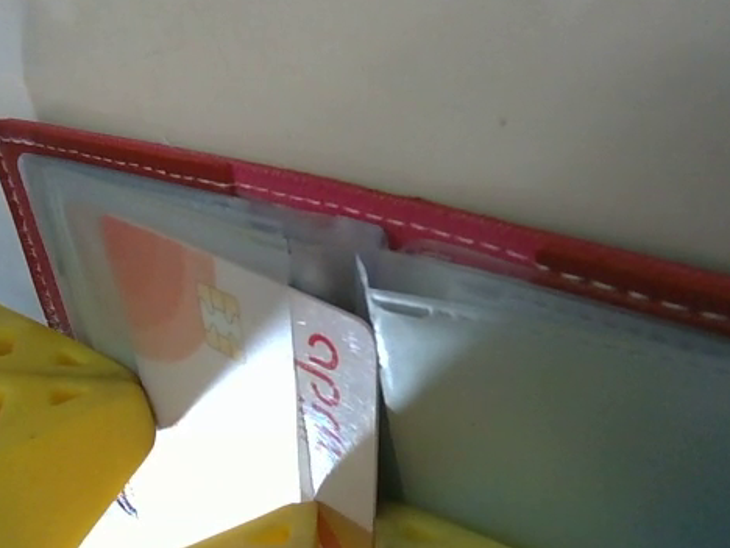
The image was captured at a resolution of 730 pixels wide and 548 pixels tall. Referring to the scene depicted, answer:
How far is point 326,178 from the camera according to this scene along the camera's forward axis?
0.240 ft

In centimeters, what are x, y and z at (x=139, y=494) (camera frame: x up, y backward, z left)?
(-5.4, -14.6, 5.6)

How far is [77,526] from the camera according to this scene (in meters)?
0.100

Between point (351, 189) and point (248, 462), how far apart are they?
2.14 inches

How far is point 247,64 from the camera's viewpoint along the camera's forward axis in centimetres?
7.3

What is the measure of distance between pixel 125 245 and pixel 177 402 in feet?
0.099

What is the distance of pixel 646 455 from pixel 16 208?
0.109m

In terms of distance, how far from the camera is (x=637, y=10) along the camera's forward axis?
0.160 feet

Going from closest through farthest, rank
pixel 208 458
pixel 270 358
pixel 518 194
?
pixel 518 194 → pixel 270 358 → pixel 208 458

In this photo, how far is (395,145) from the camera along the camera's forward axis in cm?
6.7

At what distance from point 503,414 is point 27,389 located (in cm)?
7.9

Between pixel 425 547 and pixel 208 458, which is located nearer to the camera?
pixel 425 547

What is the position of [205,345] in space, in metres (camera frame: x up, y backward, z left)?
(-0.011, -0.092, 0.024)

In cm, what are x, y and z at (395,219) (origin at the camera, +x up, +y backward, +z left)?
(0.6, -6.7, -0.3)

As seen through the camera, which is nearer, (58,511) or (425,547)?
(425,547)

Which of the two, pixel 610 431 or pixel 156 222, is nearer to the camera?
pixel 610 431

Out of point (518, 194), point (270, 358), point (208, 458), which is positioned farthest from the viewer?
point (208, 458)

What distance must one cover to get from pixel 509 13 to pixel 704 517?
51 mm

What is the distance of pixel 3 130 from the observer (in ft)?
0.343

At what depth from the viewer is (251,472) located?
0.332 feet

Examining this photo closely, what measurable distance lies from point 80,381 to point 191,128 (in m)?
0.051

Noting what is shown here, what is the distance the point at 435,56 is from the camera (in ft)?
0.196

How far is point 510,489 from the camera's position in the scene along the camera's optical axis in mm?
72
